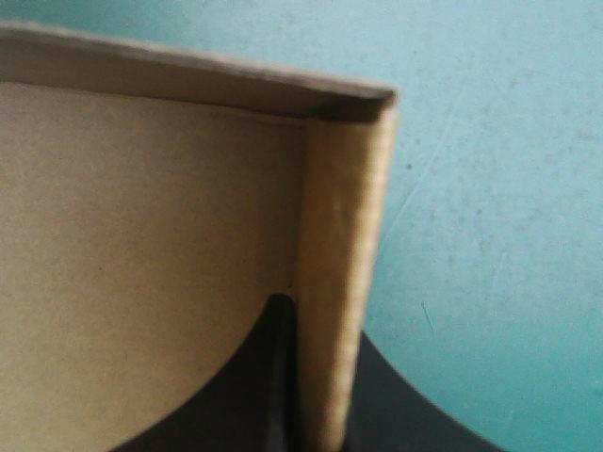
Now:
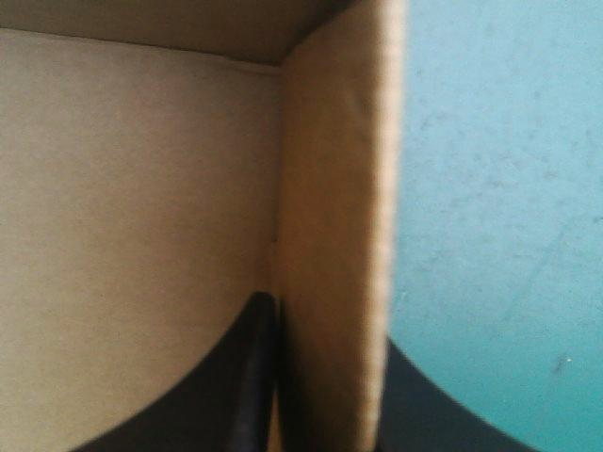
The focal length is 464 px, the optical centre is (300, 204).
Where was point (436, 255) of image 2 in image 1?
[571, 213]
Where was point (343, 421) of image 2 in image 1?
on the gripper
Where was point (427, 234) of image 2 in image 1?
[561, 191]
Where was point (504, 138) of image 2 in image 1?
out of view
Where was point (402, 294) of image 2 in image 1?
[537, 255]
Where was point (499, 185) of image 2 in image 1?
out of view
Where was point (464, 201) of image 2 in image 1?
[597, 154]
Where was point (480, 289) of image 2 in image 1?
out of view
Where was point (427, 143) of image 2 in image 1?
[558, 97]
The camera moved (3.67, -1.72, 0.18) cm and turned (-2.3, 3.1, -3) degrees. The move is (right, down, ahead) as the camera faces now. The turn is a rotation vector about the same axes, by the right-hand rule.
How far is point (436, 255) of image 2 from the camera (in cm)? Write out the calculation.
In image 1: (571, 213)
Lens distortion: small
Without the rotation = (571, 213) rotated by (2.3, -3.1, 3) degrees = (538, 207)
Disparity in x = 538 - 436 = 102 px
Pixels from centre = 538 - 300 = 238 px
Depth = (focal length * move right - pixels from centre * move ahead) / disparity = (464 * 3.67 - 238 * 0.18) / 102 = (1702.88 - 42.84) / 102 = 1660.04 / 102 = 16.3 cm
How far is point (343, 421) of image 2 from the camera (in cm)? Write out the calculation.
In image 1: it moves with the camera, so can't triangulate
Depth ≈ 7.3 cm
